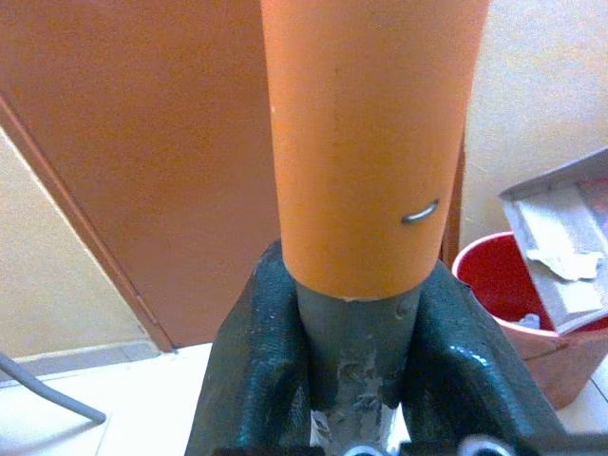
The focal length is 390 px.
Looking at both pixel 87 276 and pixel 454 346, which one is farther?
pixel 87 276

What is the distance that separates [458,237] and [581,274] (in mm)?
328

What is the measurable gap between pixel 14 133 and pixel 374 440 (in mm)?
850

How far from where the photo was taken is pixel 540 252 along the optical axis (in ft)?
1.933

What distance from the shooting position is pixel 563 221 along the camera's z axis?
0.596 metres

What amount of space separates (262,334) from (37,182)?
0.880 metres

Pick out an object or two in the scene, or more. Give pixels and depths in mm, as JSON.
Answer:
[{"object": "broom handle", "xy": [366, 142], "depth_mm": 54}]

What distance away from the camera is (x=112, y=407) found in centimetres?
93.3

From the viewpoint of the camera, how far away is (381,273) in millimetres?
55

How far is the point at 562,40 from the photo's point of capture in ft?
2.031

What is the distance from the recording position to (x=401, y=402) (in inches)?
3.01

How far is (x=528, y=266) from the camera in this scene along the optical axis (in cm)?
59.6

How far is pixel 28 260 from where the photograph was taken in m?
0.858

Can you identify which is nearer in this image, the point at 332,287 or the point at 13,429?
the point at 332,287

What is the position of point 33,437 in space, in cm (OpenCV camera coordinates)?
(-64.6, 49.1, 90.1)

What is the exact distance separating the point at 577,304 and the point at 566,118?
0.365 m

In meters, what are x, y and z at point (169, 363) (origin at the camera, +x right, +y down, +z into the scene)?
(-0.363, 0.352, 1.004)
